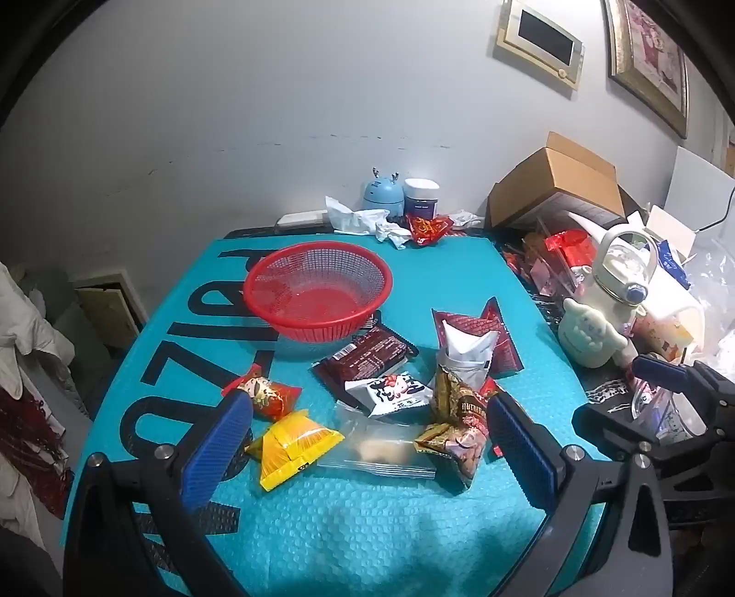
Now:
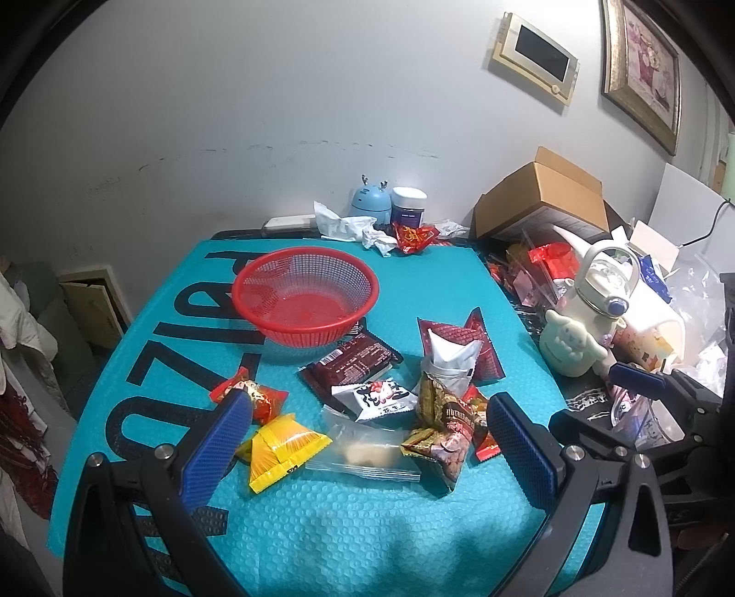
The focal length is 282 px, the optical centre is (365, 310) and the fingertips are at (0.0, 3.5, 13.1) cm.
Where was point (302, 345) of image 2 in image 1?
[315, 340]
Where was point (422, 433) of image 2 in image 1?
[437, 429]
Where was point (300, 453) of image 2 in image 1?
[311, 450]
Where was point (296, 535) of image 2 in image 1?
[308, 533]
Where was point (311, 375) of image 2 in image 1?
[325, 371]
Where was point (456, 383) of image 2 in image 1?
[473, 376]
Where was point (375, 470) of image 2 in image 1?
[388, 467]
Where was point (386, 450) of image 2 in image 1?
[399, 447]
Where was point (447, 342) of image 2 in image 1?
[463, 334]
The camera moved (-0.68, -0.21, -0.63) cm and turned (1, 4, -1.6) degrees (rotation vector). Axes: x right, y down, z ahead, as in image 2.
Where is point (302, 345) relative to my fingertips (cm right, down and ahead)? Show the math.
Match in image 1: (315, 340)
Lens distortion: small
With the camera's turn undone = (315, 340) rotated by (-1, -4, 1.6) degrees = (293, 344)
Parallax in x = 293 - 302 = -9 px, too small to triangulate
Depth: about 31.2 cm
Right of the camera: about -7.2 cm
Down from the camera: about 3.9 cm
Offset = (right, down, depth) - fingertips = (-7.2, 3.9, 31.2) - (0.0, 3.5, 13.1) = (-7.2, 0.4, 18.1) cm
Between the fingers? no
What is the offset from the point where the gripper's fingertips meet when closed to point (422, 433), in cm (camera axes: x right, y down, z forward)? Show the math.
Match in image 1: (437, 429)
Lens distortion: small
With the camera's turn undone = (437, 429) rotated by (-1, -4, 1.6) degrees = (413, 435)
Parallax in x = 413 - 422 = -9 px, too small to triangulate
Depth: about 20.9 cm
Right of the camera: about 4.6 cm
Down from the camera: about 10.0 cm
Offset = (right, down, depth) - fingertips = (4.6, 10.0, 20.9) - (0.0, 3.5, 13.1) = (4.6, 6.5, 7.8) cm
Between the fingers? no
